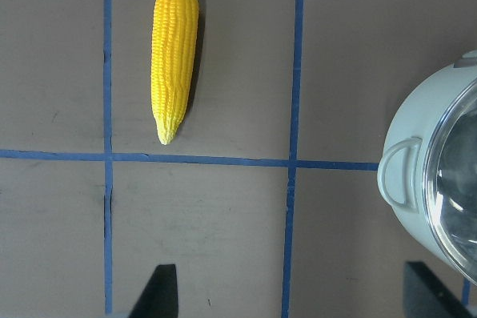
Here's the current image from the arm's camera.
Euclidean distance to the corn from fingertips:
33 centimeters
